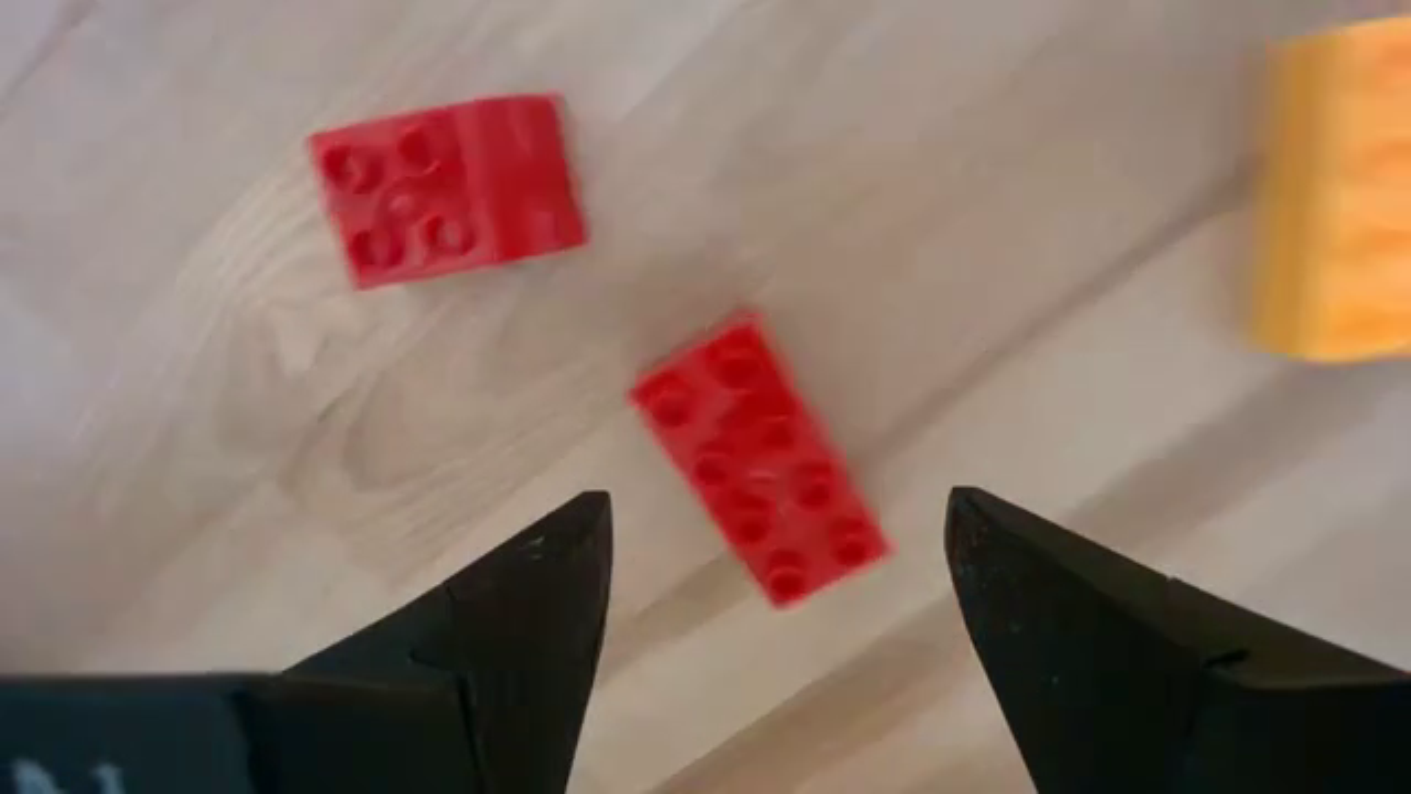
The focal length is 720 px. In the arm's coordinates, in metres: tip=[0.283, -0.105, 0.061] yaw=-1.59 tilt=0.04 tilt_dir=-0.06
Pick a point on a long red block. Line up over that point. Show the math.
Long red block: at (761, 453)
Spot straight below the gripper: (758, 424)
Error right in the picture ≈ 0.000 m
Error up in the picture ≈ -0.006 m
Picture right, in the arm's axes = (cos(yaw), sin(yaw)) = (cos(-1.59), sin(-1.59)) = (-0.019, -1.000)
Picture up, in the arm's axes = (-sin(yaw), cos(yaw)) = (1.000, -0.019)
Move = error right × picture right + error up × picture up = 0.000 × (-0.019, -1.000) + (-0.006) × (1.000, -0.019) = (-0.006, 0.000) m
New position = tip + move = (0.283, -0.105) + (-0.006, 0.000) = (0.277, -0.105) m
Length of the move = √((-0.006)² + 0.000²) = 0.006 m
Lined up before moving (within 0.02 m)? 0.006 < 0.02, so yes
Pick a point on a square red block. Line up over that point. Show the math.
Square red block: at (442, 186)
Spot straight below the gripper: (758, 424)
Error right in the picture ≈ -0.064 m
Error up in the picture ≈ 0.050 m
Picture right, in the arm's axes = (cos(yaw), sin(yaw)) = (cos(-1.59), sin(-1.59)) = (-0.019, -1.000)
Picture up, in the arm's axes = (-sin(yaw), cos(yaw)) = (1.000, -0.019)
Move = error right × picture right + error up × picture up = -0.064 × (-0.019, -1.000) + 0.050 × (1.000, -0.019) = (0.051, 0.063) m
New position = tip + move = (0.283, -0.105) + (0.051, 0.063) = (0.334, -0.042) m
Length of the move = √(0.051² + 0.063²) = 0.081 m
Lined up before moving (within 0.02 m)? 0.081 ≥ 0.02, so no
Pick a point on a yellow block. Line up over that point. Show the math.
Yellow block: at (1332, 210)
Spot straight below the gripper: (758, 424)
Error right in the picture ≈ 0.109 m
Error up in the picture ≈ 0.045 m
Picture right, in the arm's axes = (cos(yaw), sin(yaw)) = (cos(-1.59), sin(-1.59)) = (-0.019, -1.000)
Picture up, in the arm's axes = (-sin(yaw), cos(yaw)) = (1.000, -0.019)
Move = error right × picture right + error up × picture up = 0.109 × (-0.019, -1.000) + 0.045 × (1.000, -0.019) = (0.043, -0.110) m
New position = tip + move = (0.283, -0.105) + (0.043, -0.110) = (0.326, -0.215) m
Length of the move = √(0.043² + (-0.110)²) = 0.118 m
Lined up before moving (within 0.02 m)? 0.118 ≥ 0.02, so no
